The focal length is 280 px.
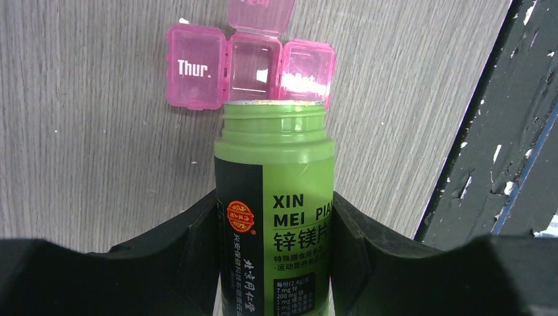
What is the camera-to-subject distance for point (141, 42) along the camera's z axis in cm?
15.4

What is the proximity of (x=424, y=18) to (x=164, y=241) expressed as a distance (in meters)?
0.187

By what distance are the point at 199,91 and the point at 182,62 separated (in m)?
0.015

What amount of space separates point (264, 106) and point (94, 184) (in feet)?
0.456

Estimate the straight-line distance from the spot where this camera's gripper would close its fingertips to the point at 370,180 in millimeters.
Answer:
84

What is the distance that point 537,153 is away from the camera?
21.0 cm

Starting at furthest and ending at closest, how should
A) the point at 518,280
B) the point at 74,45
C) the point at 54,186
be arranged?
the point at 54,186, the point at 74,45, the point at 518,280

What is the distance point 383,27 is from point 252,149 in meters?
0.129

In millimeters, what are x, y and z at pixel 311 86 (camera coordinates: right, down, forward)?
(17, -38, 151)

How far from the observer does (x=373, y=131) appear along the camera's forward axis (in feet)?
0.621

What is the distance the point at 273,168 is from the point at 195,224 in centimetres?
3.0

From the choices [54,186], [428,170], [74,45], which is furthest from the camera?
[428,170]

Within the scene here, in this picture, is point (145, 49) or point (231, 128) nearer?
point (231, 128)

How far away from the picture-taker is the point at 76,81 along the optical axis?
0.508 feet

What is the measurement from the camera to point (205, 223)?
0.325 ft

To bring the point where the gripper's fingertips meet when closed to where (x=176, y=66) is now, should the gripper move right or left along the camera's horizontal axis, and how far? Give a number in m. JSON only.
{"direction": "left", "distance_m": 0.047}

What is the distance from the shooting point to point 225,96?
15.0 centimetres

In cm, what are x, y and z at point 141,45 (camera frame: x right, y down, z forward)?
(-7.5, -6.2, 15.4)

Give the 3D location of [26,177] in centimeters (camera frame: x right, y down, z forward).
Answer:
(-14.9, 1.1, 16.6)

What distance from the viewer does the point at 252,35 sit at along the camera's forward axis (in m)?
0.147

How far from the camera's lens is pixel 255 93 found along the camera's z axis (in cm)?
17.0

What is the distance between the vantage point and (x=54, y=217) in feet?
0.578

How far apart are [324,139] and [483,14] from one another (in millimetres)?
157

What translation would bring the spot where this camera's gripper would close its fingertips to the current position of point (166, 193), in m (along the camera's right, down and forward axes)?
(-0.069, 0.004, 0.032)

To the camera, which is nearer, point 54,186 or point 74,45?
point 74,45

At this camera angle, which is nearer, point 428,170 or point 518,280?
point 518,280

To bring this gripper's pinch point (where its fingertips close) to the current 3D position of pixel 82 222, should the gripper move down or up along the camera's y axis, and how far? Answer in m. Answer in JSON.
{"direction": "down", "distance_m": 0.022}
